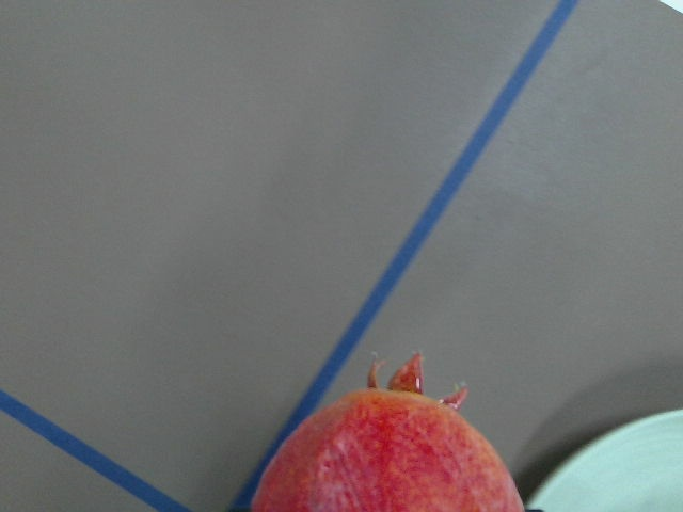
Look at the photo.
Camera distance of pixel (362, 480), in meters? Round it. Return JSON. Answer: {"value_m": 0.12}
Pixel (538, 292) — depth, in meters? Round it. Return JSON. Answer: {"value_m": 0.29}
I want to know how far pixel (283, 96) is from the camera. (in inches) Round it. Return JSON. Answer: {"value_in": 12}
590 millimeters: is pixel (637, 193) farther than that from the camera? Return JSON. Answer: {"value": false}
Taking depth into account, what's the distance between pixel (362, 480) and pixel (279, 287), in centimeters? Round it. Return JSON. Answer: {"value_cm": 18}
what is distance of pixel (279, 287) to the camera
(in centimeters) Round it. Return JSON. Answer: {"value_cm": 29}
